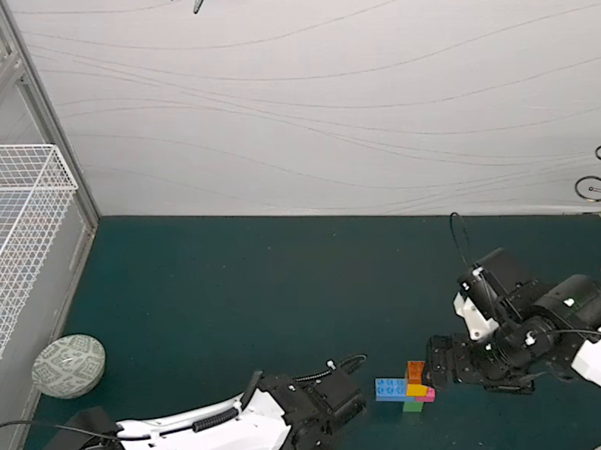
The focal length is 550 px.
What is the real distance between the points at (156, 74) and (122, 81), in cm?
6.8
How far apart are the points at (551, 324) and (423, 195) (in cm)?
73.2
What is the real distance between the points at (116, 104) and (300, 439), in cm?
75.9
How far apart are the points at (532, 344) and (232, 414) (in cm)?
30.2
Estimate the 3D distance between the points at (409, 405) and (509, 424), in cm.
17.4
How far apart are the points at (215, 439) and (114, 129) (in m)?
0.79
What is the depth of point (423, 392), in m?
0.89
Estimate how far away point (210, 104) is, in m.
1.07
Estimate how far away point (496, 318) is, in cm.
62.1
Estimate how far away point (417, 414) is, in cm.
93.6
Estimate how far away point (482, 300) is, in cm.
61.5
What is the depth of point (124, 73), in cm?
99.7
